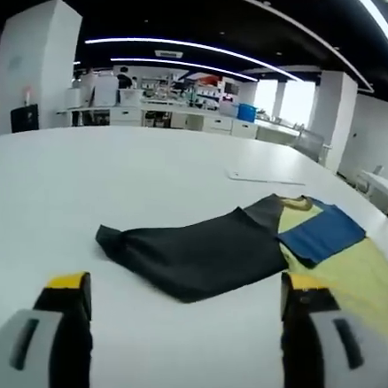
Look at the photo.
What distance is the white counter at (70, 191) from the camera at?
Looks like 32.3 centimetres.
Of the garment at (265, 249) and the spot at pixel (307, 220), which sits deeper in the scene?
The spot at pixel (307, 220) is farther.
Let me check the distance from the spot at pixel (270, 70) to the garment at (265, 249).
The distance is about 744.1 centimetres.
